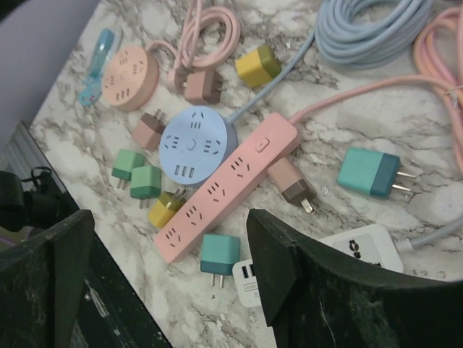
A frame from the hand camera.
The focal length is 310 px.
Query: In a photo editor, should I drag the teal plug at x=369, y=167 left or right to bring it horizontally closer to the long pink power strip?
Result: Left
Query: To slide the teal plug until it touches the long pink power strip, which way, right or left, must the teal plug be pushed as seen in the image?
Result: Left
